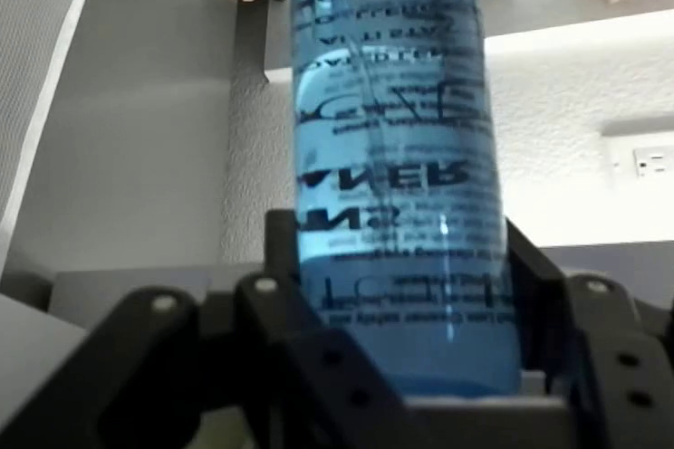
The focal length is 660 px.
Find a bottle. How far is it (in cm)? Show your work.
Position in the image: (399, 209)
Edges: (294, 133), (490, 112)
Apparent size = √((490 - 294)² + (133 - 112)²) = 197 px
Real size ≈ 4.2 cm
Depth = focal length × real size / apparent size = 660 × 4.2 / 197 = 14.1 cm
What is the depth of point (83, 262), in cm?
45.0
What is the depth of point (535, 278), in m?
0.132
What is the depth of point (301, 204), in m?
0.144
